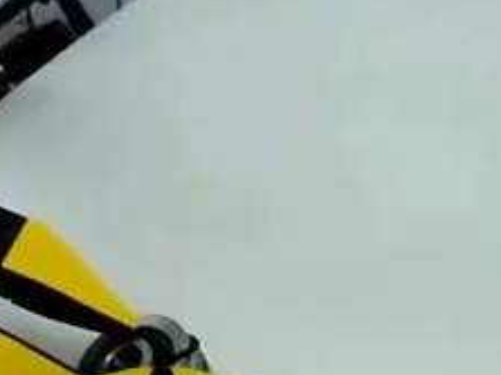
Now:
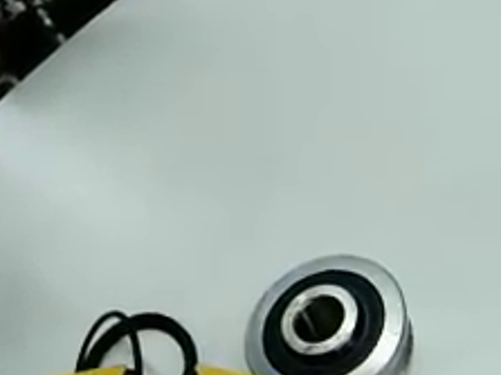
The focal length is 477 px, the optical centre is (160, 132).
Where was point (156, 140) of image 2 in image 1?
[52, 209]
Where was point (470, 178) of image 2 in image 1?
[293, 260]
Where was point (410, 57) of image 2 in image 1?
[271, 143]
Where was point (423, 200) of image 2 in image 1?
[247, 279]
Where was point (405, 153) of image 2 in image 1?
[243, 235]
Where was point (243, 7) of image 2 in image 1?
[148, 84]
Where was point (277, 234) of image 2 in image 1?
[127, 300]
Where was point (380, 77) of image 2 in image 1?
[241, 162]
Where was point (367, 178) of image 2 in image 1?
[207, 256]
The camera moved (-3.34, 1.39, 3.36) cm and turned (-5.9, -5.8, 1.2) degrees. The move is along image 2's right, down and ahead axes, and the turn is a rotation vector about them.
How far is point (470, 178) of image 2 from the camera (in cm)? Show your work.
Same point in image 1: (293, 260)
Lens distortion: too large to triangulate
Depth ≈ 12.8 cm
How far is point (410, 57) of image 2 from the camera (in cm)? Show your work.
Same point in image 1: (271, 143)
Lens distortion: too large to triangulate
Depth ≈ 18.9 cm
